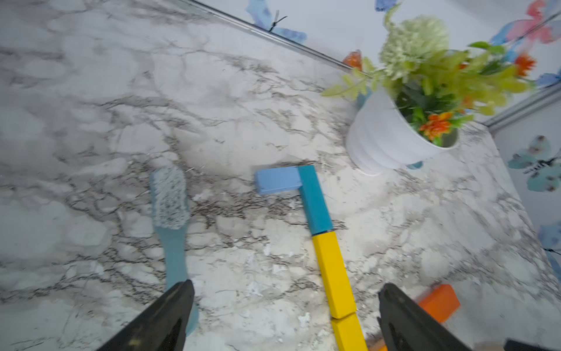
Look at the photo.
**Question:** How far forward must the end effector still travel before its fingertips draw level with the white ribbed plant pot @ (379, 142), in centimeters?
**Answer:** Roughly 20.3 cm

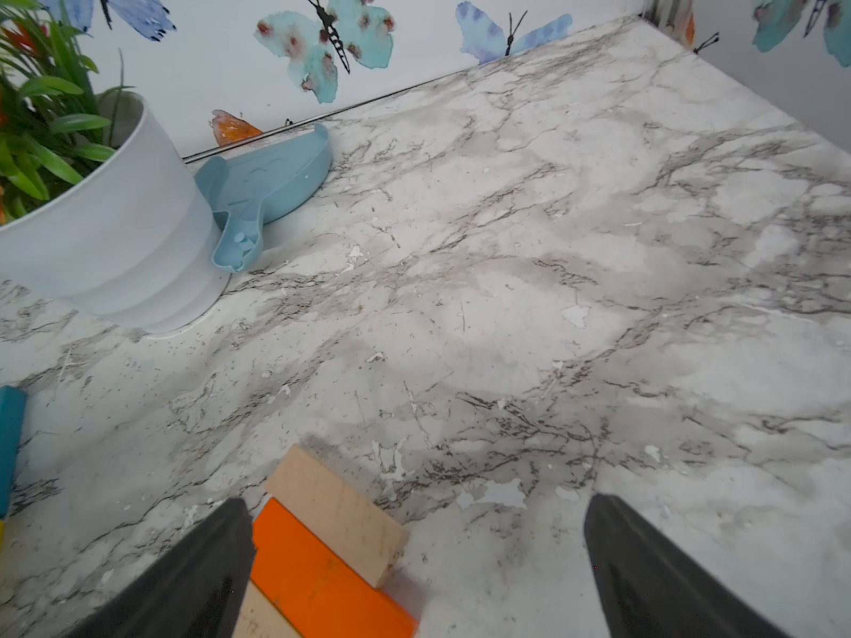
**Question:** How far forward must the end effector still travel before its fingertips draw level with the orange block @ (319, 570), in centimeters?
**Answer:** Roughly 3.5 cm

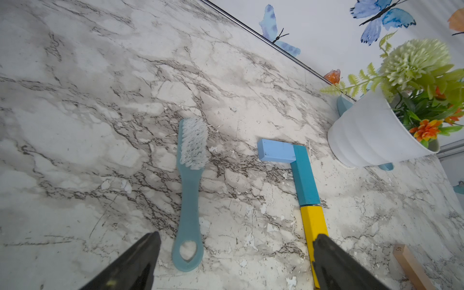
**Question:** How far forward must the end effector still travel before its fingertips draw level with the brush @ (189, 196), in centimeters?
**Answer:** Roughly 8.0 cm

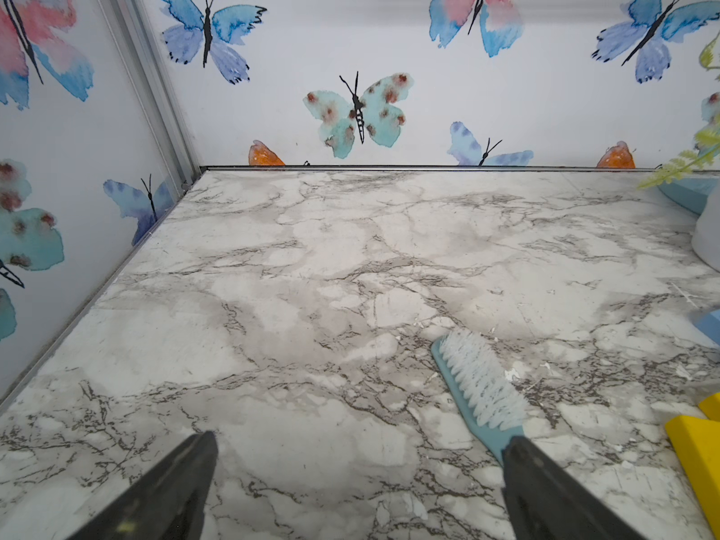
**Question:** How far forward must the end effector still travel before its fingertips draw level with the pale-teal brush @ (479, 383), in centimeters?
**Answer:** Roughly 8.3 cm

